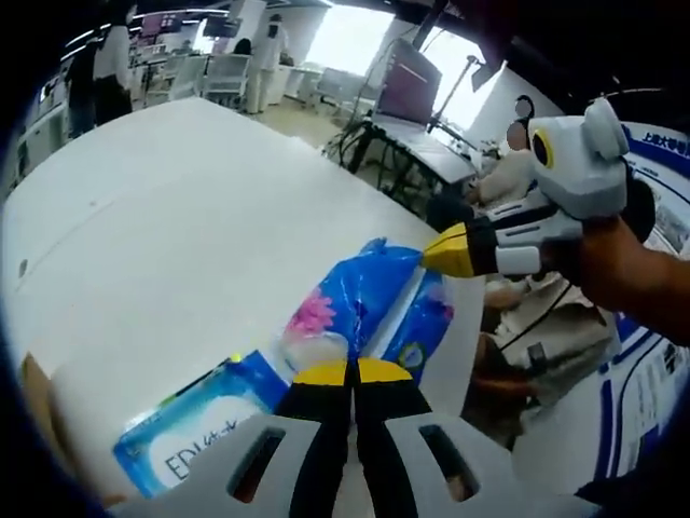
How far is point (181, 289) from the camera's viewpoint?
190 millimetres

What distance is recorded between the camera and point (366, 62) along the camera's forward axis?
308.4cm

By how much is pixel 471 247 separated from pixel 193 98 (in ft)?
3.43

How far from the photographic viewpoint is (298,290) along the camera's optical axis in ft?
0.82

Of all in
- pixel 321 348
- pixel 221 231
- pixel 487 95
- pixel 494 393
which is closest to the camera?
pixel 321 348

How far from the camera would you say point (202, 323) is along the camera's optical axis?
0.18 metres

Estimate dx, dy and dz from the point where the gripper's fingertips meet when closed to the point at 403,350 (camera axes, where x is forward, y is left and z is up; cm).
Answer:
(0.1, -3.2, -0.4)

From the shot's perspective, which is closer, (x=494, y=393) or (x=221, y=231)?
(x=221, y=231)

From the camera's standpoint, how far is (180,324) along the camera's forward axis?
16.8cm

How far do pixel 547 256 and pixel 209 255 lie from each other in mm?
317

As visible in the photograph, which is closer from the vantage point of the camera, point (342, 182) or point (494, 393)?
point (342, 182)

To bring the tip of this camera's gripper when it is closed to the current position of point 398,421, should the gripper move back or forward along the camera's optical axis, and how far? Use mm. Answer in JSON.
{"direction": "back", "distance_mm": 70}

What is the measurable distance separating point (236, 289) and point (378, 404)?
205 millimetres

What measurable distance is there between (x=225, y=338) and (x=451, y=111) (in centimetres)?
425.1

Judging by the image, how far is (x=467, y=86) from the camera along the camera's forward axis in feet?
8.79

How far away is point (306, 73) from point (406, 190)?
3.29 m

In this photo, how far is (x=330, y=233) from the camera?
0.33 metres

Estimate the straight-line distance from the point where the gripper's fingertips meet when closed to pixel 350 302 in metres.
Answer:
0.03

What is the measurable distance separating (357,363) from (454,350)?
0.767 ft

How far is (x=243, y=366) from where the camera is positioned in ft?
0.46

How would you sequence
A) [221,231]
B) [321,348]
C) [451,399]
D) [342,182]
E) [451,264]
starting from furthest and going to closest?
1. [342,182]
2. [221,231]
3. [451,399]
4. [451,264]
5. [321,348]

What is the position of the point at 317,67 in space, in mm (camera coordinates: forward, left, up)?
(3222, 696, 3660)

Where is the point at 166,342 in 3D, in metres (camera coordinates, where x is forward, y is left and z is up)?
(0.150, 0.177, -0.081)

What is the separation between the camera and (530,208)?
139 millimetres

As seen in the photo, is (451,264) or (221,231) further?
(221,231)

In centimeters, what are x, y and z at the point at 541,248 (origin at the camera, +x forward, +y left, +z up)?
(10.5, -11.6, 0.5)

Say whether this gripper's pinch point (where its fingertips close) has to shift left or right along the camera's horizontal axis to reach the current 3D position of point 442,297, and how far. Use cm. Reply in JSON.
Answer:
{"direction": "right", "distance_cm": 6.8}
